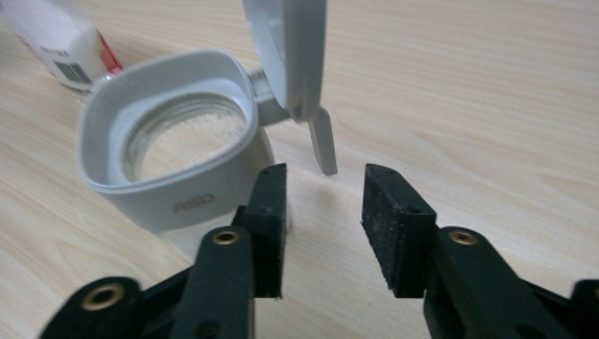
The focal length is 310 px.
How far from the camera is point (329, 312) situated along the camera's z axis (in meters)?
0.18

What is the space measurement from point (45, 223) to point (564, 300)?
0.29m

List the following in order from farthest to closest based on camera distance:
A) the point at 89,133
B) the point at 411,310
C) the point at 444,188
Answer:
1. the point at 444,188
2. the point at 411,310
3. the point at 89,133

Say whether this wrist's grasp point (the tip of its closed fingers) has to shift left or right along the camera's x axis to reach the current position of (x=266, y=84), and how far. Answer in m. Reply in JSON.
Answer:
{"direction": "left", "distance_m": 0.023}

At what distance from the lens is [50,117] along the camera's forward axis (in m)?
0.29

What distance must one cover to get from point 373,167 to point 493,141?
0.18 m

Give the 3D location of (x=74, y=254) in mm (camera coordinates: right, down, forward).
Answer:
(-156, 60, 211)

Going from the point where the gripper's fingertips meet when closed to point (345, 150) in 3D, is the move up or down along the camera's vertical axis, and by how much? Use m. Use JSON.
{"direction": "up", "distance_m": 0.021}

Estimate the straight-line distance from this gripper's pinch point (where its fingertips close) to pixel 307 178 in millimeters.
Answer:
115

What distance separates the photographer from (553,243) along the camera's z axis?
0.608 feet

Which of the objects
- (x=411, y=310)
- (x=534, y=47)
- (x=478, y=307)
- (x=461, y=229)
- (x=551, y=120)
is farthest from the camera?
(x=534, y=47)

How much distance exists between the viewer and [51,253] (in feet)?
0.70

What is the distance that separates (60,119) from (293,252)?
0.857ft

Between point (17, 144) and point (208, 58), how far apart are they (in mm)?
248

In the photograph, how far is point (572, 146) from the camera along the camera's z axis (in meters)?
0.22

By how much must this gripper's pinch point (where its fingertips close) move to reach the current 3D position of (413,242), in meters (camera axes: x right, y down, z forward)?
(0.019, 0.011, -0.038)

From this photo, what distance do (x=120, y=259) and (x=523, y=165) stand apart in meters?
0.29

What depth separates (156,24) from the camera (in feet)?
1.20

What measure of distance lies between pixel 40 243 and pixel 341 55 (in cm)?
29.2

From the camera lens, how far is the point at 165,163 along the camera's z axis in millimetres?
248

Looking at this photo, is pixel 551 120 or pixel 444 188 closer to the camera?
pixel 444 188

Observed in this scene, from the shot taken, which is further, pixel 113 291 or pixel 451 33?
pixel 451 33

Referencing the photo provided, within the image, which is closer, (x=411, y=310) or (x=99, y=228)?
(x=411, y=310)

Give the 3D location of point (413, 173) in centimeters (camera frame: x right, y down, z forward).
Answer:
(8.2, 0.3, 22.1)

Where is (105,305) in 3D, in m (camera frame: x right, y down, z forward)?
(-0.034, 0.024, 0.054)

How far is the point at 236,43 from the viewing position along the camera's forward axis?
0.33 m

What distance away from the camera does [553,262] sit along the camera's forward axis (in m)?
0.18
